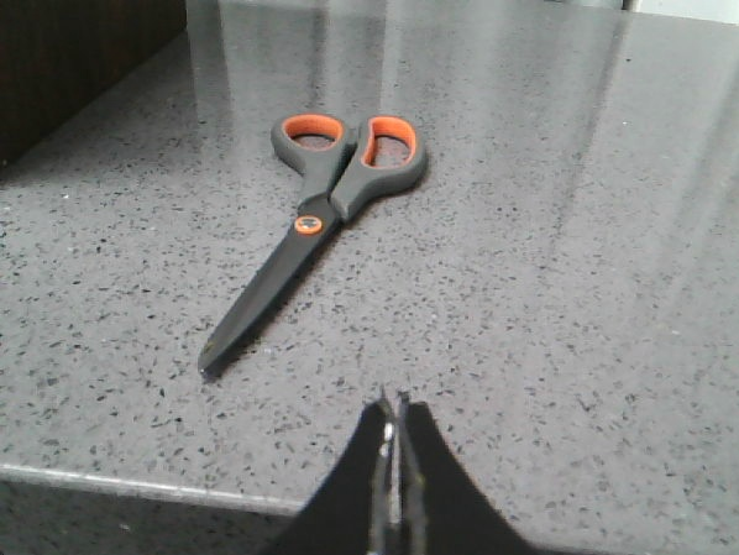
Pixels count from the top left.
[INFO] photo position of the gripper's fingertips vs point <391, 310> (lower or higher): lower
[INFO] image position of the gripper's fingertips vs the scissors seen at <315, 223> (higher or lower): lower
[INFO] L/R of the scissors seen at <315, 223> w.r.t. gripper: left
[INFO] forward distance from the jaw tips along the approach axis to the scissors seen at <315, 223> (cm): 13.5
